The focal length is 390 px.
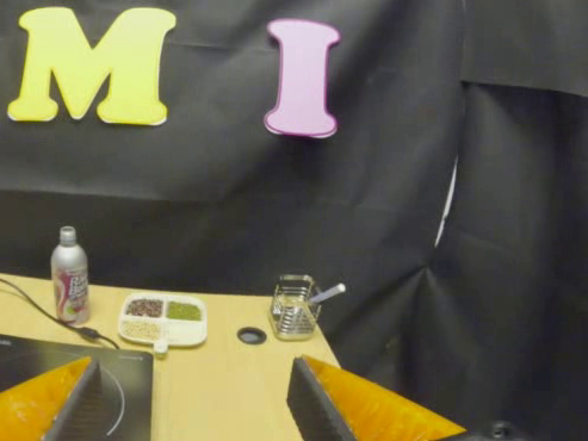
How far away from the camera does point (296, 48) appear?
2.602 ft

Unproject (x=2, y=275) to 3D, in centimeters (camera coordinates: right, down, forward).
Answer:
(-64.6, 14.9, 68.9)

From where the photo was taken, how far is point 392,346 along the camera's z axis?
1.101 meters

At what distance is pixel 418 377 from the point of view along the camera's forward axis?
3.198ft

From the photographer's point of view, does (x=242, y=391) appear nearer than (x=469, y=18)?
Yes

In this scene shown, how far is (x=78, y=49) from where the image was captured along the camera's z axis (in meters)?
0.677

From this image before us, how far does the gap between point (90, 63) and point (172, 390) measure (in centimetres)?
75.6

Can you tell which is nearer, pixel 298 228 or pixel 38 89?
pixel 38 89

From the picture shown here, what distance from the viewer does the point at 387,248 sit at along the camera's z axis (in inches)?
38.62

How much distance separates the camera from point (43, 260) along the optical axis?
78.6 cm

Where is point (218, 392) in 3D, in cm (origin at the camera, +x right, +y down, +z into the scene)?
(-9.9, 29.5, 52.5)

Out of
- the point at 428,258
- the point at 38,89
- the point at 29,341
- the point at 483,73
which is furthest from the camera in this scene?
the point at 428,258

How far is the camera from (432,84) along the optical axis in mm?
871

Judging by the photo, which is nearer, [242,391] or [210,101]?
[242,391]

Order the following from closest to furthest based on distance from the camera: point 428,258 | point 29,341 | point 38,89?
1. point 29,341
2. point 38,89
3. point 428,258

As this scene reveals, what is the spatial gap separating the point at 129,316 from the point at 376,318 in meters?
0.690

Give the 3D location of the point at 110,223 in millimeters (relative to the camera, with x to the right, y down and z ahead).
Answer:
(-412, 8, 807)

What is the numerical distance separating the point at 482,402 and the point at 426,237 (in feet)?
1.659

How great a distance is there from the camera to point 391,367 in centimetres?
109.8

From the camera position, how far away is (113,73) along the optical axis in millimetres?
719

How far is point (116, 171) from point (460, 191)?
2.699ft

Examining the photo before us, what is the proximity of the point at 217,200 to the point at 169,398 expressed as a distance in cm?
50.9

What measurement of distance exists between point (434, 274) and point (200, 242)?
2.010ft
